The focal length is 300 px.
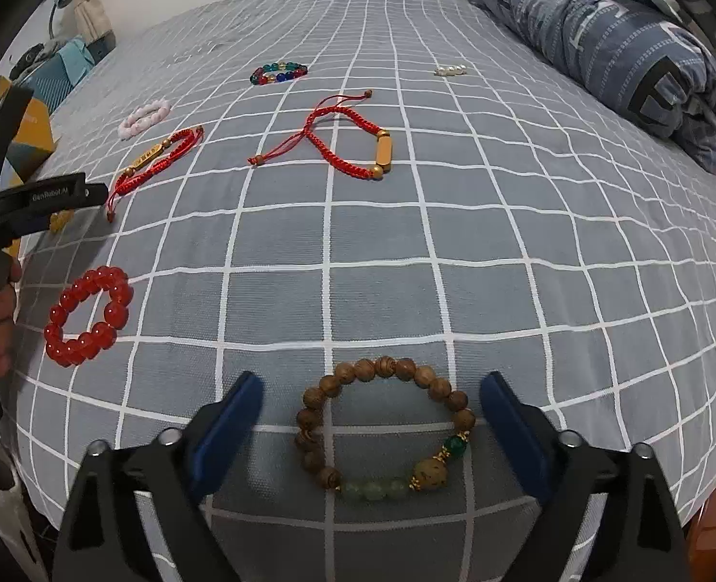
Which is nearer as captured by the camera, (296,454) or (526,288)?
(296,454)

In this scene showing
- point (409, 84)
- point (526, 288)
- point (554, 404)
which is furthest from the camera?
point (409, 84)

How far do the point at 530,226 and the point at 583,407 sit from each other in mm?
101

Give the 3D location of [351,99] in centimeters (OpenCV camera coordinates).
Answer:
(-0.7, -15.6, 20.7)

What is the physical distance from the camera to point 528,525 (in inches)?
2.85

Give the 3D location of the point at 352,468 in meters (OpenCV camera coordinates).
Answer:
(-0.003, 0.061, 0.090)

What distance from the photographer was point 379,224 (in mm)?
145

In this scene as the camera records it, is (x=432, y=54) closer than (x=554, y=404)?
No

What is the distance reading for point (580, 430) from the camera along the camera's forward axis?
93mm

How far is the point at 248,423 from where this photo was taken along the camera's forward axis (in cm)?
9.2

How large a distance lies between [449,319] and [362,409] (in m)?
0.05

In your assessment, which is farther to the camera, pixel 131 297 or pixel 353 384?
pixel 131 297

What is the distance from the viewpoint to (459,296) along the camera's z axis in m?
0.12

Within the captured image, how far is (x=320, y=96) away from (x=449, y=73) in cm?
15.5

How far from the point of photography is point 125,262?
0.459ft

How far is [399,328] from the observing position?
120 mm

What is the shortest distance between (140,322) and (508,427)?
6.62 inches

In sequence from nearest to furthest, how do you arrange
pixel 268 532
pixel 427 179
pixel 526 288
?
pixel 268 532 → pixel 526 288 → pixel 427 179

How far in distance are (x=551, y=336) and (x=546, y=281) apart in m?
0.03

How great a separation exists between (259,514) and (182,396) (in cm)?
5.8

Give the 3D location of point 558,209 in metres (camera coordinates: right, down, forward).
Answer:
(0.127, -0.053, 0.152)

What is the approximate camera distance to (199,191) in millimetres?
160

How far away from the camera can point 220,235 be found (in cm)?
14.4
